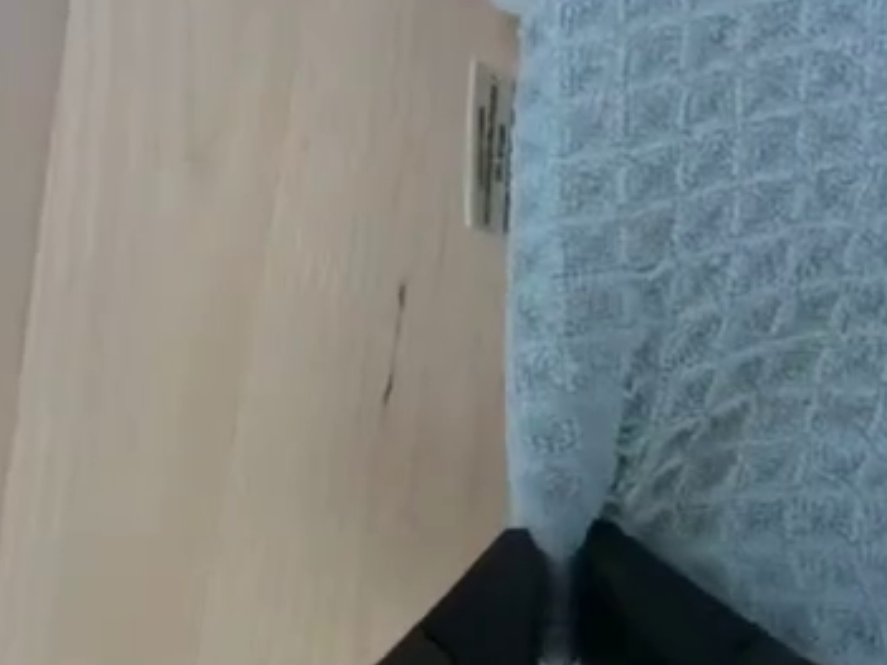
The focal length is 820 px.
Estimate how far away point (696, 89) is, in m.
0.099
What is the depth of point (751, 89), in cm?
9.7
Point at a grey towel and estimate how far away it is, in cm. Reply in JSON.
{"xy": [794, 125], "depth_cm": 9.7}
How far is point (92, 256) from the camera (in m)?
0.153
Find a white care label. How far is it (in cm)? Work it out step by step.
Location: (491, 84)
Endpoints: (486, 228), (493, 72)
Span in pixels = √((493 − 486)² + (228 − 72)²) = 156 px
Physical span ≈ 2.5 cm
Depth = focal length × physical span ÷ span in pixels = 820 × 2.5 ÷ 156 = 13.1 cm
